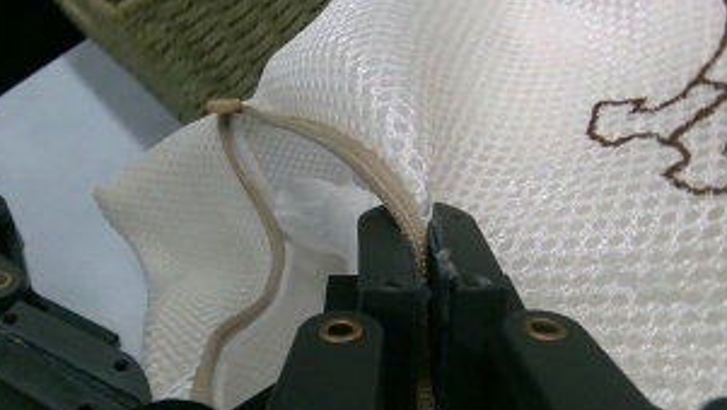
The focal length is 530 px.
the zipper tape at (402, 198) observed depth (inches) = 3.9
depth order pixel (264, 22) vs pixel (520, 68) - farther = pixel (264, 22)
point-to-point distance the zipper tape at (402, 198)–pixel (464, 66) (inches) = 2.8
